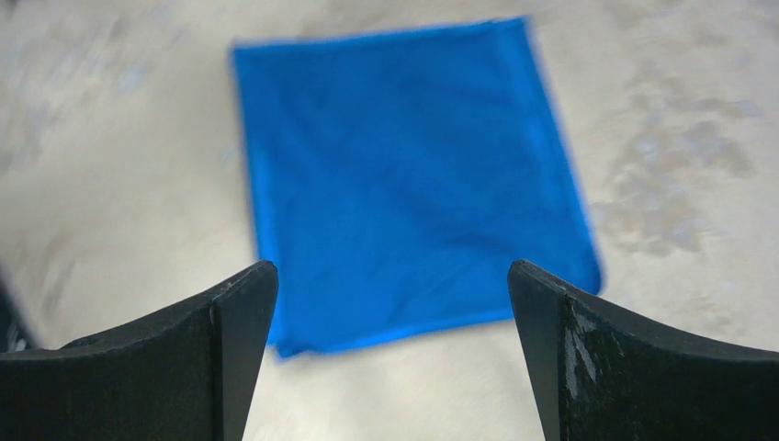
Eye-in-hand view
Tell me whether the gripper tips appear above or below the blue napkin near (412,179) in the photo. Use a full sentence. In the photo, the gripper tips are below the blue napkin near (412,179).
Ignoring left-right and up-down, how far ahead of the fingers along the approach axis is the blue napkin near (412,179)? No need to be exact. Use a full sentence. Along the tool axis, the blue napkin near (412,179) sits beyond the tool tip by 0.14 m.
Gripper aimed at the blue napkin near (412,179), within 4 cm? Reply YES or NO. NO.
